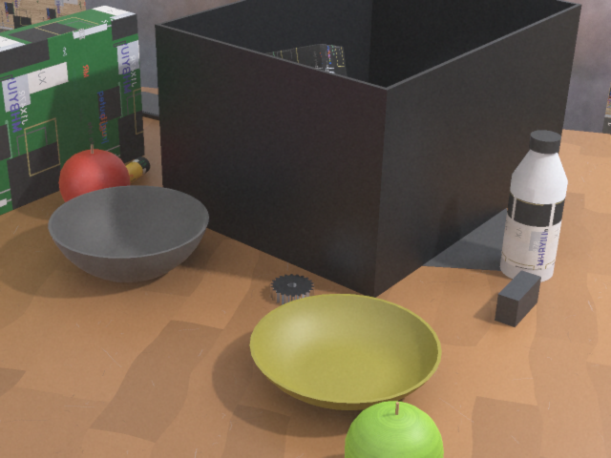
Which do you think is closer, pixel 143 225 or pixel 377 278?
pixel 377 278

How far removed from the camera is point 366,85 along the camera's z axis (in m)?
0.903

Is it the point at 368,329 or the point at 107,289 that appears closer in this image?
the point at 368,329

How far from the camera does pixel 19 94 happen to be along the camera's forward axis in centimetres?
110.2

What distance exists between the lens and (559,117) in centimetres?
122.2

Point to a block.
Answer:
(517, 299)

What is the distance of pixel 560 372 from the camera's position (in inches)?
35.00

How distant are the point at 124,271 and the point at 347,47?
526mm

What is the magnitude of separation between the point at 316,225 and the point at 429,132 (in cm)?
14.7

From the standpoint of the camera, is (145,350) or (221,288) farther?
(221,288)

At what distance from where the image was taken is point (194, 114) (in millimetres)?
1064

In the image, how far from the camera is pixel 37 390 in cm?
84.8

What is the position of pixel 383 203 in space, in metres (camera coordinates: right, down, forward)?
(0.074, -0.024, 0.947)

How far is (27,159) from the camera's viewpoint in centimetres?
113.9

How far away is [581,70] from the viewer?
159.0cm

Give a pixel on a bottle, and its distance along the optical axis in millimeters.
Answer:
[535, 209], 988 millimeters

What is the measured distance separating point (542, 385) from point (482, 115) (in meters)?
0.316

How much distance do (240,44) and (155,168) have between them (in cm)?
20.3

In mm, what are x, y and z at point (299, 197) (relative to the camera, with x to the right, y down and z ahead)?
(-6, -32, 1008)
